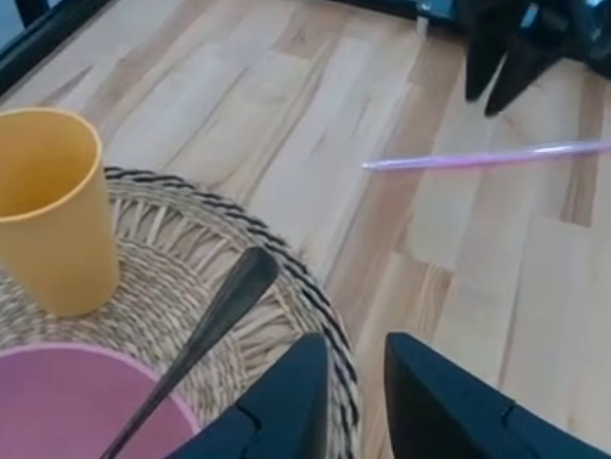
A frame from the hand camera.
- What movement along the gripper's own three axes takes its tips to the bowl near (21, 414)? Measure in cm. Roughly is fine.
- 15cm to the left / 11cm down / 14cm forward
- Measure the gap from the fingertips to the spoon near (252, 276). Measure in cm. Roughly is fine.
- 14cm
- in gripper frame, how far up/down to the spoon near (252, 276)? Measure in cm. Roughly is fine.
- 4cm down
